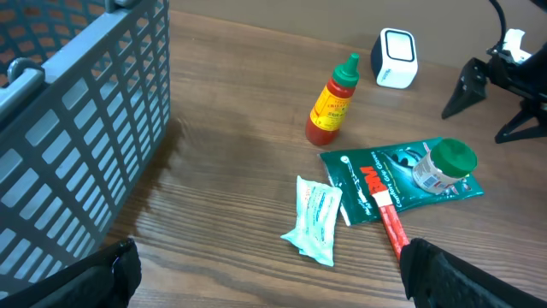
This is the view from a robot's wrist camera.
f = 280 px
how much do i slide the jaws over and up or down so they're lined up on the basket located at (84, 48)
Answer in a sentence.
Answer: Pointing the fingers straight at the basket located at (84, 48) calls for a shift of 0.129 m left and 0.055 m up.
I'm aiming for the yellow label located at (327, 115): left or right from here? Answer in a sentence.
Answer: Horizontally, the yellow label located at (327, 115) is offset from the gripper to the right.
Report the depth value at the basket located at (84, 48). Use a full sentence.
Answer: The distance from the camera to the basket located at (84, 48) comes out to 0.187 m.
